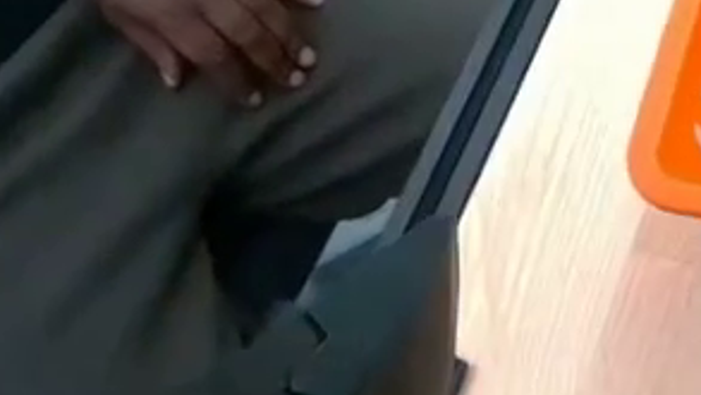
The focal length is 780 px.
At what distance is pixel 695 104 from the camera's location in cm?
11.9

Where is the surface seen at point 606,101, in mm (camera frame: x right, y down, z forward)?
(64, -24, 185)

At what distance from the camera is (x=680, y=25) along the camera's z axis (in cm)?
11.7

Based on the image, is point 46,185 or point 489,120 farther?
point 46,185

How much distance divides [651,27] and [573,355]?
0.281 feet

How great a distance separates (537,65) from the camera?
0.200 m

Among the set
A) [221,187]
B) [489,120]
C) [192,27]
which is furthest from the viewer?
[221,187]

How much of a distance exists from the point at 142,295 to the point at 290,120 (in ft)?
0.494

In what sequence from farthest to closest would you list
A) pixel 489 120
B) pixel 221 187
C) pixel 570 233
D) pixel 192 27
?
pixel 221 187
pixel 192 27
pixel 489 120
pixel 570 233

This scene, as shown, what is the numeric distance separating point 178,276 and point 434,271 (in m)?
0.500

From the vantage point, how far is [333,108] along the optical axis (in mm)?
572

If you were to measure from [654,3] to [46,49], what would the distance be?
0.457m

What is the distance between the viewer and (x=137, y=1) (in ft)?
1.746

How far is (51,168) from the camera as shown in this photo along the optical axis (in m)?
0.543

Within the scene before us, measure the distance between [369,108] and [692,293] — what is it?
17.03 inches

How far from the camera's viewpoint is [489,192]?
19.2 cm

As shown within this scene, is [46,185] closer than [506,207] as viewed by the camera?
No

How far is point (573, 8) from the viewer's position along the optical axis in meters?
0.201

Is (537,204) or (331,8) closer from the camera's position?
(537,204)

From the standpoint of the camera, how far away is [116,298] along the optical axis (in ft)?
1.802

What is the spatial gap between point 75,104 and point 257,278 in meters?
0.191

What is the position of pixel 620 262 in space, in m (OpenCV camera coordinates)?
(0.060, 0.015, 0.166)

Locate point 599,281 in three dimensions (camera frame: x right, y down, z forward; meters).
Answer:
(0.055, 0.019, 0.167)
